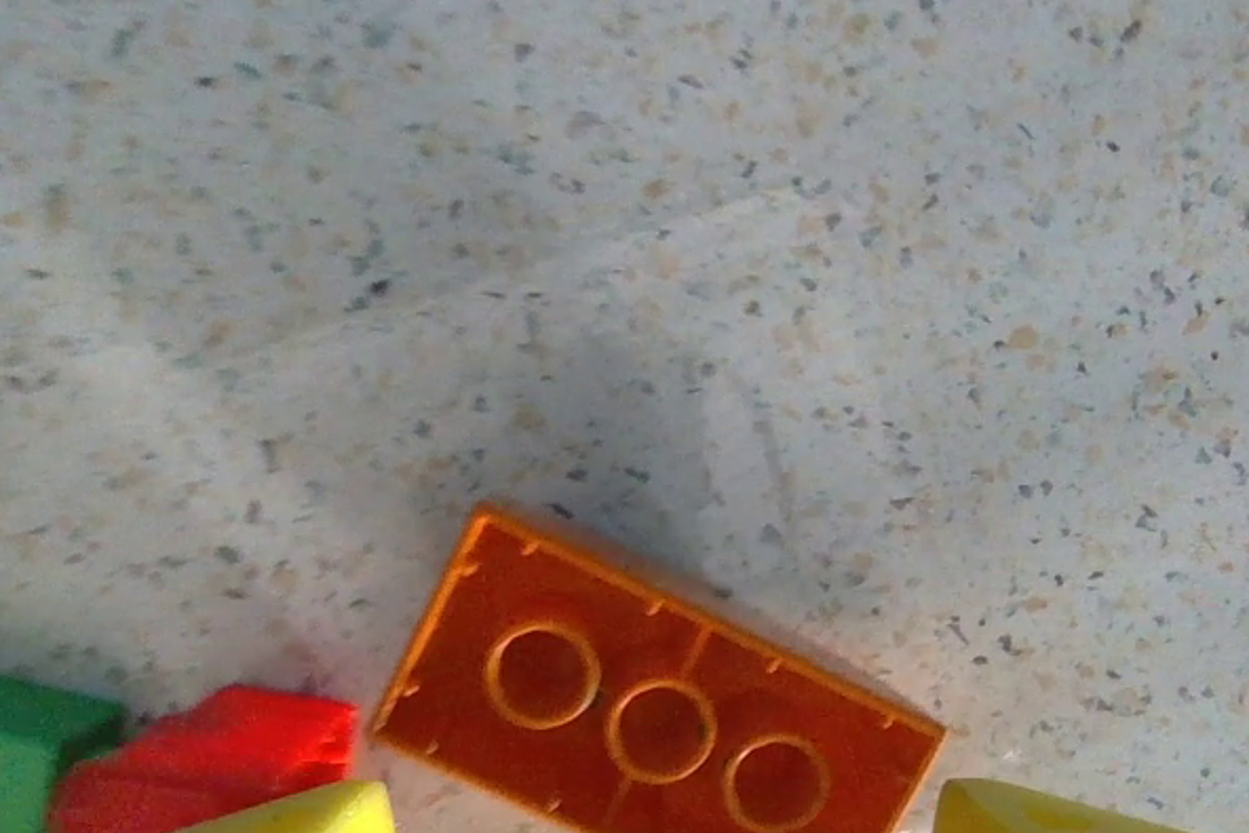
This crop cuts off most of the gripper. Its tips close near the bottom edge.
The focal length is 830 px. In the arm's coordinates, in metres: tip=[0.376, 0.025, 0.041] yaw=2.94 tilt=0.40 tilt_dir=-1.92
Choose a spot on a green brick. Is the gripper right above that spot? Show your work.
Green brick: pixel (30, 728)
Where the gripper would land: (659, 797)
Error right in the image ≈ -0.081 m
Error up in the image ≈ 0.007 m
Image right, in the arm's axes = (cos(yaw), sin(yaw)) = (cos(2.94), sin(2.94)) = (-0.980, 0.200)
Image up, in the arm's axes = (-sin(yaw), cos(yaw)) = (-0.200, -0.980)
Move = error right × image right + error up × image up = -0.081 × (-0.980, 0.200) + 0.007 × (-0.200, -0.980) = (0.078, -0.023) m
New position = tip + move = (0.376, 0.025) + (0.078, -0.023) = (0.454, 0.002) m
Length of the move = √(0.078² + (-0.023)²) = 0.081 m
Lined up (within 0.02 m)? 0.081 ≥ 0.02, so no
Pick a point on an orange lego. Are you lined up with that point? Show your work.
Orange lego: pixel (566, 684)
Where the gripper would land: (659, 797)
Error right in the image ≈ -0.011 m
Error up in the image ≈ 0.014 m
Image right, in the arm's axes = (cos(yaw), sin(yaw)) = (cos(2.94), sin(2.94)) = (-0.980, 0.200)
Image up, in the arm's axes = (-sin(yaw), cos(yaw)) = (-0.200, -0.980)
Move = error right × image right + error up × image up = -0.011 × (-0.980, 0.200) + 0.014 × (-0.200, -0.980) = (0.008, -0.016) m
New position = tip + move = (0.376, 0.025) + (0.008, -0.016) = (0.384, 0.009) m
Length of the move = √(0.008² + (-0.016)²) = 0.018 m
Lined up (within 0.02 m)? 0.018 < 0.02, so yes
